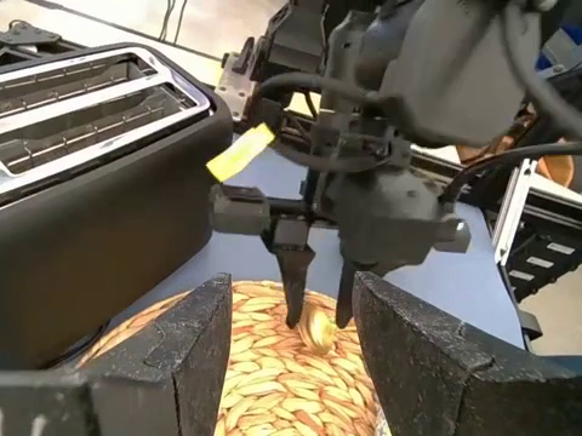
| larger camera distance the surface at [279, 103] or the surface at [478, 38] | the surface at [279, 103] |
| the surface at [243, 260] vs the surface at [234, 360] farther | the surface at [243, 260] |
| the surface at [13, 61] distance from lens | 499 millimeters |
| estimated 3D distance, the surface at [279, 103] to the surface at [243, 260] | 251 millimeters |
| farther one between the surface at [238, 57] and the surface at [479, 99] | the surface at [238, 57] |
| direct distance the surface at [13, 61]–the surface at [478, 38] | 576 millimeters |
